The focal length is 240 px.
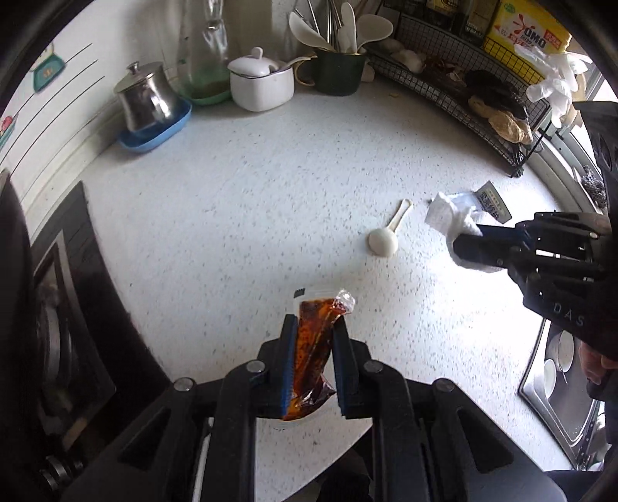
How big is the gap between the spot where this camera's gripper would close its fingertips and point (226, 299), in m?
0.096

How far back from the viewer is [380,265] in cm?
21.4

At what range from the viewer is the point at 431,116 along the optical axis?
1.085 ft

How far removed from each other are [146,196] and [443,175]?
38.5cm

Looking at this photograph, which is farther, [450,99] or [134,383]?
[450,99]

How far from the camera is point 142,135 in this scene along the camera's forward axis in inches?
9.30

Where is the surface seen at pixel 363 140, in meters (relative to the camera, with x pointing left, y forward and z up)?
(-0.068, 0.280, 0.157)

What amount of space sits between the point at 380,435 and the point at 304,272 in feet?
0.543

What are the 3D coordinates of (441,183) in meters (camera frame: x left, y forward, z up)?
(-0.169, 0.263, 0.098)

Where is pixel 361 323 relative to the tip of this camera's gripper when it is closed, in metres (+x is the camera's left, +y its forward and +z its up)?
(-0.042, 0.062, -0.020)

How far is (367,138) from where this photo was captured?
0.926ft

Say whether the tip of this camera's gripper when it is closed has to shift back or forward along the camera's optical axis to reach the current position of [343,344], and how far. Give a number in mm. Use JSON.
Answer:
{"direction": "back", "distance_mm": 40}

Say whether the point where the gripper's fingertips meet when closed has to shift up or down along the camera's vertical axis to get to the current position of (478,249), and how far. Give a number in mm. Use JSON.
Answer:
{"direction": "up", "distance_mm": 40}

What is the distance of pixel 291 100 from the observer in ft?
1.012

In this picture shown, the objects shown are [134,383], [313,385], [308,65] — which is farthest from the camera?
[308,65]

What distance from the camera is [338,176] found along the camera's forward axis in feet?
0.825

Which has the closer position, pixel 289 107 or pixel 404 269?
pixel 404 269

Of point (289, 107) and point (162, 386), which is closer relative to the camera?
point (162, 386)

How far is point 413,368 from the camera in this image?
17.9cm

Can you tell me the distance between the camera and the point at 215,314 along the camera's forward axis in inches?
7.31

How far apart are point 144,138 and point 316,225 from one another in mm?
281

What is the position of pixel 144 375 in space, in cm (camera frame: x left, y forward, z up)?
(15.2, 15.2, -10.6)

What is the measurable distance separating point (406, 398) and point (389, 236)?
7.11 inches

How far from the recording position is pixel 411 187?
254mm

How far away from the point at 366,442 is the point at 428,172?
1.033ft

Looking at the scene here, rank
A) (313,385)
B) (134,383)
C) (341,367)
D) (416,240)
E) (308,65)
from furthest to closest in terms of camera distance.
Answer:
1. (308,65)
2. (416,240)
3. (134,383)
4. (313,385)
5. (341,367)

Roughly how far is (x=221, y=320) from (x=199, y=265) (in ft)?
0.183
